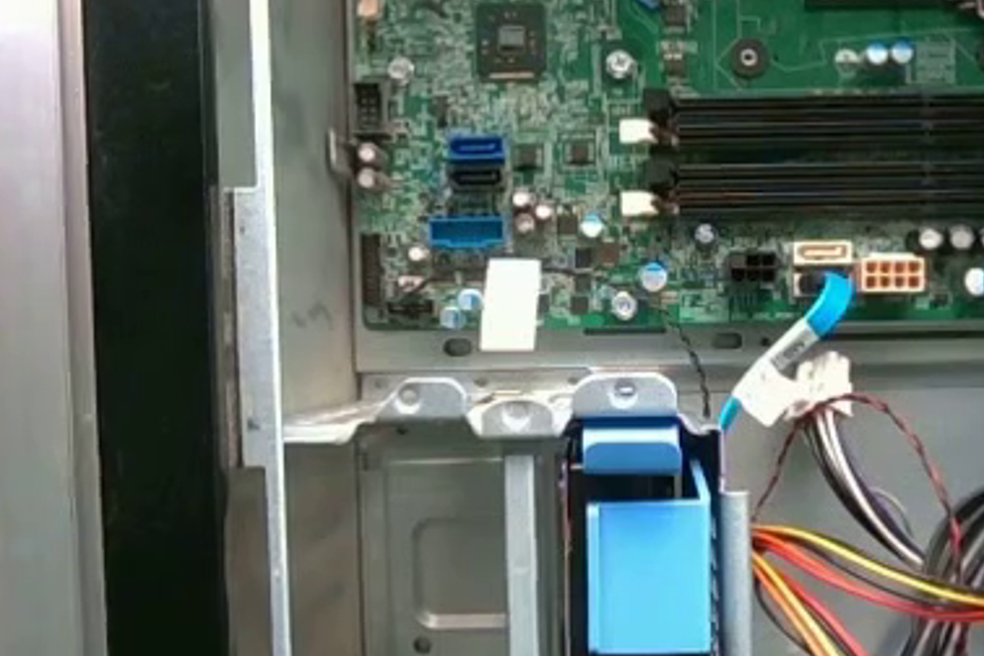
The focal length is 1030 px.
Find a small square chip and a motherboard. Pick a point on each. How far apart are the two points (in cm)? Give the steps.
Small square chip: pixel (511, 32), depth ≈ 30.6 cm
Motherboard: pixel (704, 40), depth ≈ 30.8 cm
Gap in the image plane ≈ 5.8 cm
Depth gap = 30.8 - 30.6 = 0.2 cm
Straight-line distance = sqrt(gap in the image plane^2 + depth gap^2) = sqrt(5.8^2 + 0.2^2) = 5.8 cm
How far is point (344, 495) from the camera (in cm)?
31.0
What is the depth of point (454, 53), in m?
0.308
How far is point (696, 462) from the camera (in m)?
0.186
